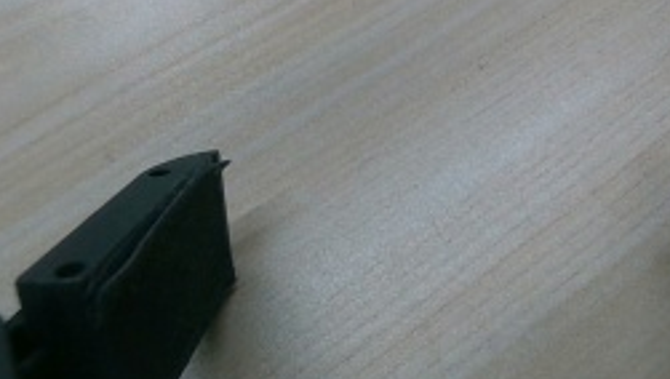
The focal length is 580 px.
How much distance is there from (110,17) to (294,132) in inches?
2.08

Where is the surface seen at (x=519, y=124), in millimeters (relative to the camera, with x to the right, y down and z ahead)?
(37, -13, 112)

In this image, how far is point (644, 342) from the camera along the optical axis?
0.304 feet

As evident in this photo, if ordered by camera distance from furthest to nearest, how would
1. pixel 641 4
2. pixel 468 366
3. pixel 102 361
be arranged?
pixel 641 4, pixel 468 366, pixel 102 361

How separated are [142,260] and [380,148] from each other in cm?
5.7

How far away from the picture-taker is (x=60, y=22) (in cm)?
13.4

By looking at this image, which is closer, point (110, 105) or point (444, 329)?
point (444, 329)

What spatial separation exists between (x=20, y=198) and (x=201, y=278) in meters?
0.06

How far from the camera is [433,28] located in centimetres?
12.3

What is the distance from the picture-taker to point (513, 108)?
0.11 m

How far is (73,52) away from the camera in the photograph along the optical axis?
5.14 inches

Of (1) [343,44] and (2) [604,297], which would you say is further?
(1) [343,44]

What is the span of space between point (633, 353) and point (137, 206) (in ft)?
0.26

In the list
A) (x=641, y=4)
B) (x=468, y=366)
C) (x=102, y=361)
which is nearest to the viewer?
(x=102, y=361)

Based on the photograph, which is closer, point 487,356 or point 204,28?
point 487,356

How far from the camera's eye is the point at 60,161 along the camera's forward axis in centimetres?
11.9

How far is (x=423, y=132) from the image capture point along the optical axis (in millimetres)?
113

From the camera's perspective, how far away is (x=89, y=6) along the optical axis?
0.445ft

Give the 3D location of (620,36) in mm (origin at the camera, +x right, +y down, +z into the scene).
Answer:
(63, -34, 117)

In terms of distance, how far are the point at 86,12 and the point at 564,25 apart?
0.11m

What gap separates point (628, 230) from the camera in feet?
0.33

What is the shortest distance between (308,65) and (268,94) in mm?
11

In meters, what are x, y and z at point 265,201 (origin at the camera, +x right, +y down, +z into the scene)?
(-0.012, 0.002, 0.111)
